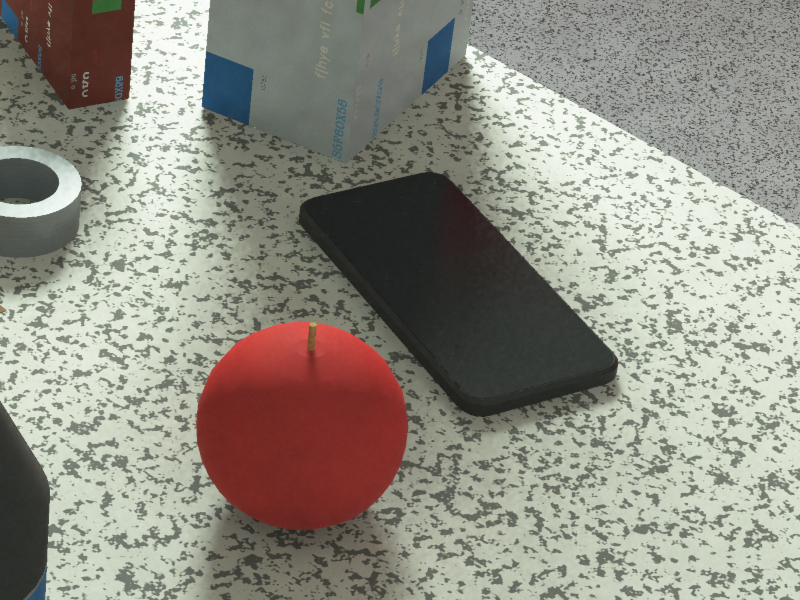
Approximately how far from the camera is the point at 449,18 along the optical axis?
130.1 centimetres

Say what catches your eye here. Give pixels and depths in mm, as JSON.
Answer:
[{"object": "phone", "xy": [457, 294], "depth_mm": 1178}]

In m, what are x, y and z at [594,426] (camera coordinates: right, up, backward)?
(0.072, -0.047, -1.134)

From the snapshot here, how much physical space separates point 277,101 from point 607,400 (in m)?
0.21

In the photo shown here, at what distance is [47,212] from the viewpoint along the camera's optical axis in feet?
3.85

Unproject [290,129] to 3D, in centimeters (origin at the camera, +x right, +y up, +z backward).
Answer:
(-4.5, 7.0, -126.2)

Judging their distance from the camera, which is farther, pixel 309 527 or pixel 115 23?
pixel 115 23

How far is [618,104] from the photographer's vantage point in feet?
9.88

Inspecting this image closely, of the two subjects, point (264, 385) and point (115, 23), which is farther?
point (115, 23)

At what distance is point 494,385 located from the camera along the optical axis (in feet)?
3.72

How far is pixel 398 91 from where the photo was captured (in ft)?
4.20

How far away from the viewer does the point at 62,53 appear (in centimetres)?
126.0

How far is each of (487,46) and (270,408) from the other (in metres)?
2.07

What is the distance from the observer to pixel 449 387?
1.13 m

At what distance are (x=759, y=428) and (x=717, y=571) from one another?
0.284ft

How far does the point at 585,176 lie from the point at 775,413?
16.3 centimetres

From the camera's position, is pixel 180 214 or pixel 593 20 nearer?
pixel 180 214

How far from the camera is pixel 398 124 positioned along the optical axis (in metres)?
1.29
